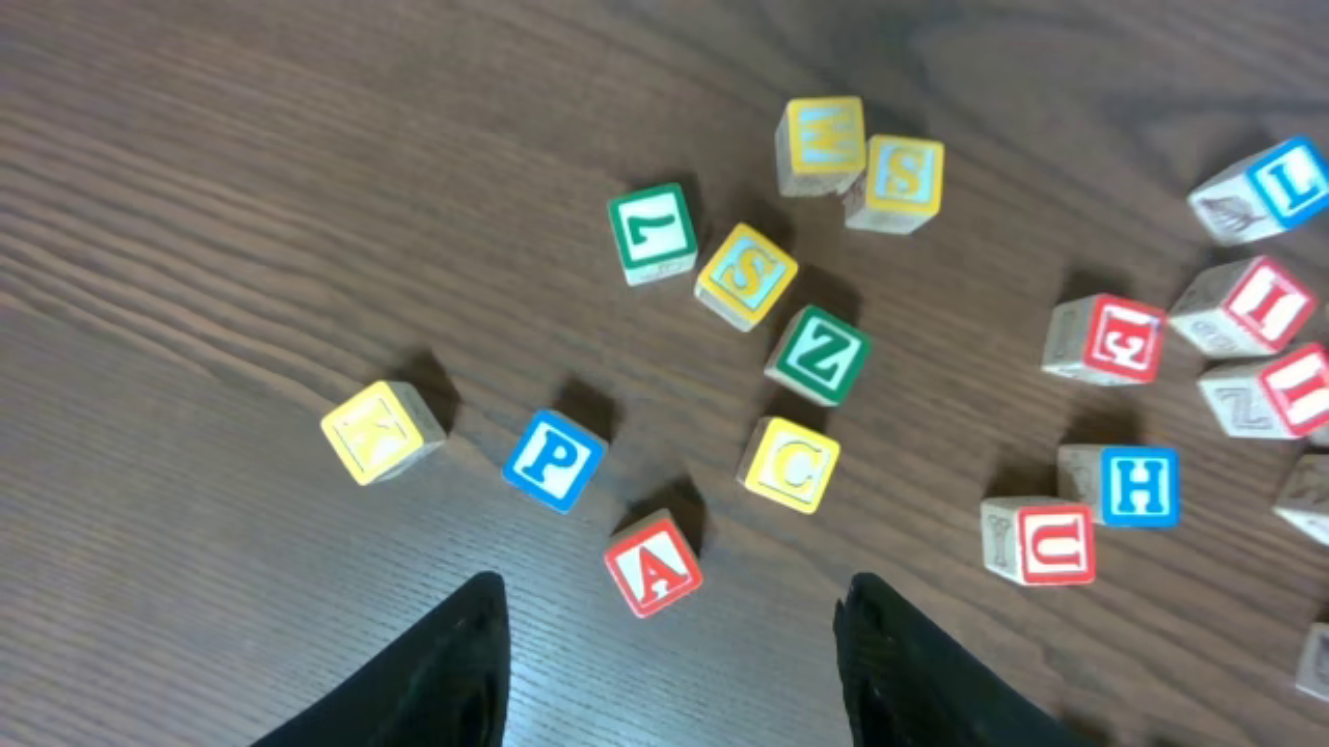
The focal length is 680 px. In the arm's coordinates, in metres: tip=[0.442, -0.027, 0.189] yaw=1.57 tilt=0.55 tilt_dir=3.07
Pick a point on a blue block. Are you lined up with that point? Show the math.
Blue block: at (561, 449)
Going straight down, the gripper lands at: (645, 494)
Gap right in the image ≈ -0.033 m
Gap up in the image ≈ 0.020 m
Image right, in the arm's axes = (cos(yaw), sin(yaw)) = (cos(1.57), sin(1.57)) = (0.001, 1.000)
Image up, in the arm's axes = (-sin(yaw), cos(yaw)) = (-1.000, 0.001)
Move = gap right × image right + gap up × image up = -0.033 × (0.001, 1.000) + 0.020 × (-1.000, 0.001) = (-0.020, -0.033) m
Goal = tip + move = (0.442, -0.027) + (-0.020, -0.033) = (0.422, -0.060) m
Distance to move = √((-0.020)² + (-0.033)²) = 0.039 m
Lined up (within 0.02 m)? 0.039 ≥ 0.02, so no
